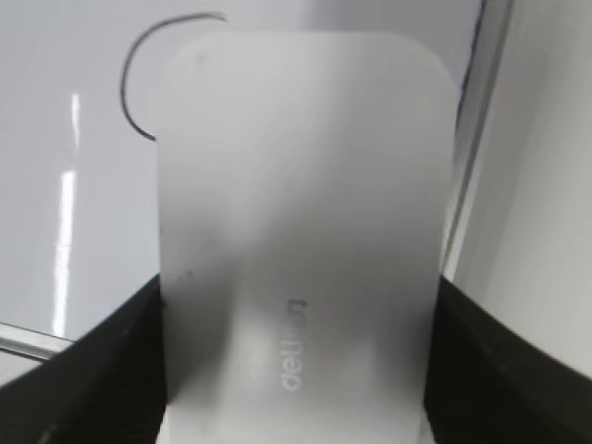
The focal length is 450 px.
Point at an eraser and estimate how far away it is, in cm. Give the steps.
Location: (301, 240)
Opposite edges: (160, 237), (441, 237)
Size in pixels = 441 - 160 = 281 px
Physical size ≈ 5.9 cm
Distance from the camera = focal length · physical size / size in pixels = 450 · 5.9 / 281 = 9.4 cm
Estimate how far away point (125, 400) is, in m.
0.082
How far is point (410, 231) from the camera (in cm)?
9.4
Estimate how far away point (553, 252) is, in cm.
25.5
